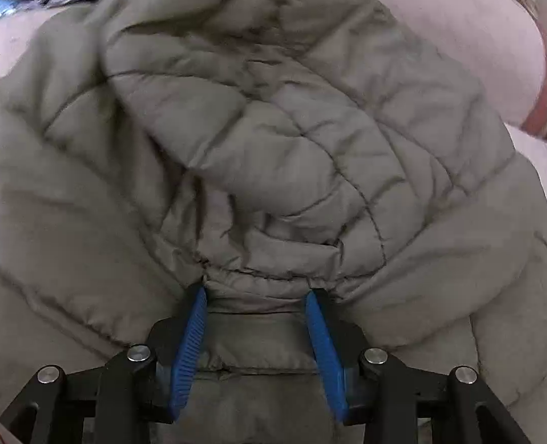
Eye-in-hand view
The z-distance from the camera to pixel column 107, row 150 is 10.8 centimeters.
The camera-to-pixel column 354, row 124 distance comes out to 13.2 centimeters.
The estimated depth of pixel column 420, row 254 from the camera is 12.2 centimeters.
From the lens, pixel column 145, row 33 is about 10.6 centimeters away.
